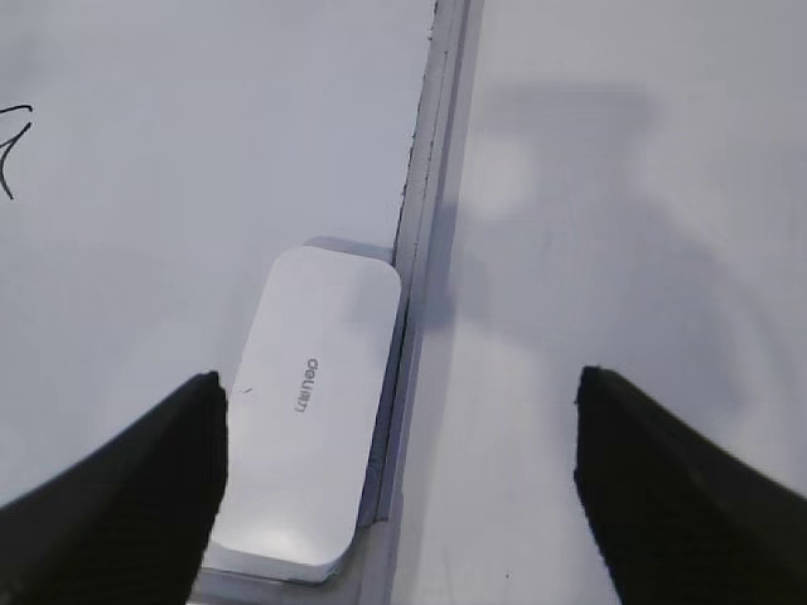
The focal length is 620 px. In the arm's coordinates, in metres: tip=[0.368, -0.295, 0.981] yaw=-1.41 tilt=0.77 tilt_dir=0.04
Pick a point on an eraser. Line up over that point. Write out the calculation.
Eraser: pixel (312, 405)
Where the gripper would land: (355, 453)
Gap right in the image ~ -0.018 m
Gap up in the image ~ 0.019 m
Image right, in the arm's axes = (cos(yaw), sin(yaw)) = (cos(-1.41), sin(-1.41)) = (0.160, -0.987)
Image up, in the arm's axes = (-sin(yaw), cos(yaw)) = (0.987, 0.160)
Move = gap right * image right + gap up * image up = -0.018 * (0.160, -0.987) + 0.019 * (0.987, 0.160) = (0.016, 0.021) m
Target = tip + move = (0.368, -0.295) + (0.016, 0.021) = (0.384, -0.274) m
Distance to move = sqrt(0.016**2 + 0.021**2) = 0.026 m
Lined up already (within 0.02 m)? 0.026 >= 0.02, so no
